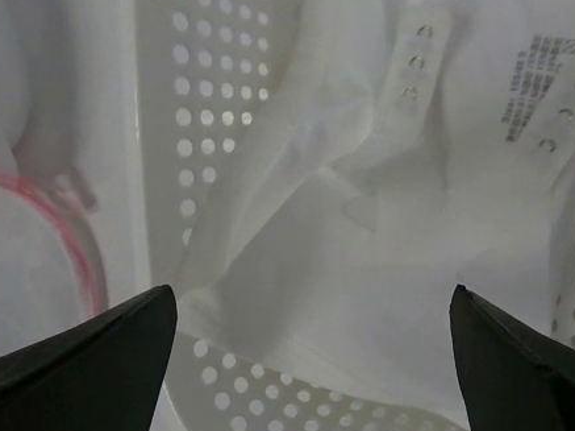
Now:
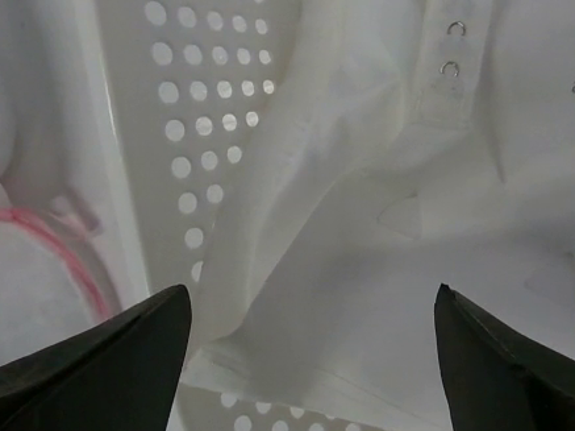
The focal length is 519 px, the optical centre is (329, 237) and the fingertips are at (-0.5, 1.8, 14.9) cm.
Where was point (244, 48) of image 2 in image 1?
[246, 59]
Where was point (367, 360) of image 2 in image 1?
[323, 329]
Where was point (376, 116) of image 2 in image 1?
[349, 125]
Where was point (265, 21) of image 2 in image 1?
[266, 40]
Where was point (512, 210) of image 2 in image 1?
[450, 212]
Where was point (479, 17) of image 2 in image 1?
[434, 55]
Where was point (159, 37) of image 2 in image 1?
[181, 40]
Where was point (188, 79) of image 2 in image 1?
[199, 78]
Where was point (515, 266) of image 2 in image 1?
[449, 259]
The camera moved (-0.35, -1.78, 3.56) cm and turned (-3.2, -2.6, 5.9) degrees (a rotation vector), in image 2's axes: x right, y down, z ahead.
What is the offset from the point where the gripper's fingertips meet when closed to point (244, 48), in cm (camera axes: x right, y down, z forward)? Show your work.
In image 1: (246, 59)
Lens distortion: small
With the camera's turn undone = (246, 59) rotated by (3.2, 2.6, -5.9) degrees = (249, 36)
Shift in y = 36 - 48 = -12 px
Pixels from centre = 36 - 237 = -201 px
Depth = (focal length · move down - pixels from centre · move ahead) / shift = (519 · (-1.78) - (-201) · 3.56) / (-12) = (-923.82 - (-715.56)) / (-12) = -208.26 / (-12) = 17.4 cm
Right of the camera = (x - centre x) · depth / focal length = (244 - 329) · 17.4 / 519 = -2.8 cm
Down from the camera = (y - centre y) · depth / focal length = (48 - 237) · 17.4 / 519 = -6.3 cm
Offset = (right, down, depth) - fingertips = (-2.8, -6.3, 17.4) - (-0.5, 1.8, 14.9) = (-2.3, -8.1, 2.5) cm
Between the fingers? no
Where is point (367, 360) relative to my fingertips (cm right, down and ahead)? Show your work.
In image 1: (323, 329)
Lens distortion: small
With the camera's turn undone = (323, 329) rotated by (3.2, 2.6, -5.9) degrees = (354, 298)
Shift in y = 298 - 360 = -62 px
Pixels from centre = 298 - 237 = 61 px
Depth = (focal length · move down - pixels from centre · move ahead) / shift = (519 · (-1.78) - 61 · 3.56) / (-62) = (-923.82 - 217.16) / (-62) = -1140.98 / (-62) = 18.4 cm
Right of the camera = (x - centre x) · depth / focal length = (367 - 329) · 18.4 / 519 = 1.3 cm
Down from the camera = (y - centre y) · depth / focal length = (360 - 237) · 18.4 / 519 = 4.4 cm
Offset = (right, down, depth) - fingertips = (1.3, 4.4, 18.4) - (-0.5, 1.8, 14.9) = (1.8, 2.6, 3.5) cm
Between the fingers? no
